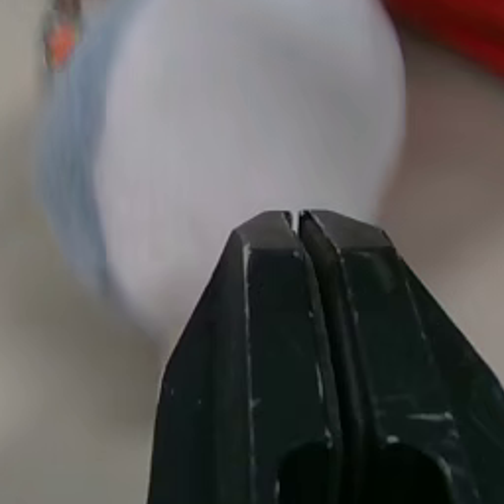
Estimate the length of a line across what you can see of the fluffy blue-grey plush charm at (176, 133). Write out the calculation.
True size ≈ 6.9 cm
Endpoints: (47, 212), (382, 9)
Apparent size = √((382 − 47)² + (212 − 9)²) = 392 px
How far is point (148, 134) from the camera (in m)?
0.12
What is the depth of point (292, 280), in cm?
7.4
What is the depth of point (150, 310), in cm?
12.0
